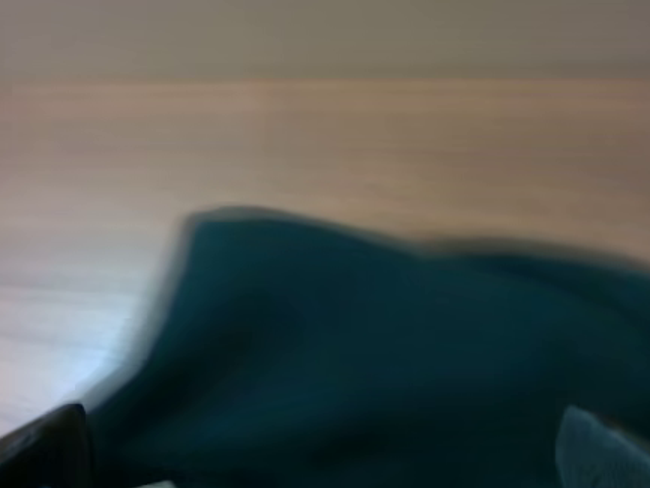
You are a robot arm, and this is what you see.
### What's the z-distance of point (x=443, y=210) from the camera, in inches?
~13.6 inches

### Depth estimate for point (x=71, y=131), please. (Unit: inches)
~20.1 inches

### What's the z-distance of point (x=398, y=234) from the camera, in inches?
~13.5 inches

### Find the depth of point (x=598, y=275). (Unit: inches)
~11.5 inches

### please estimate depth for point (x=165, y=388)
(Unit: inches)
~12.2 inches

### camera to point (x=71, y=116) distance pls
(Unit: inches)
~20.8 inches

